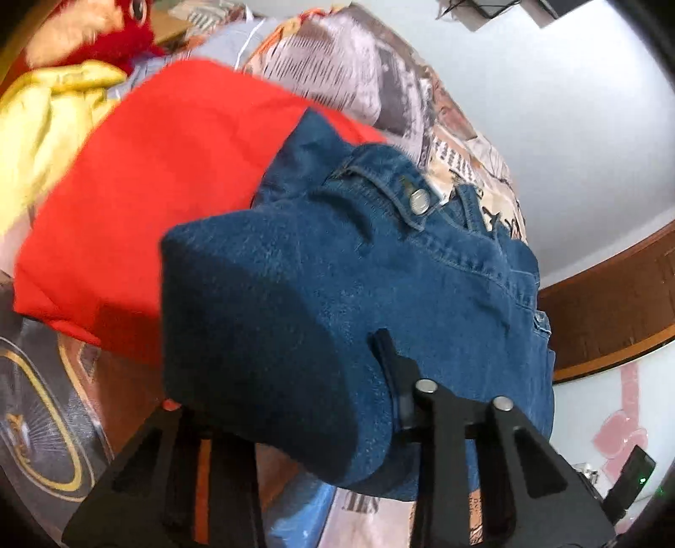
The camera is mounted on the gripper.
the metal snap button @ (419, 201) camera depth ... 153mm
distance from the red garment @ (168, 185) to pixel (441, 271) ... 179mm
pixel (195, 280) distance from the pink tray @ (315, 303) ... not in the image
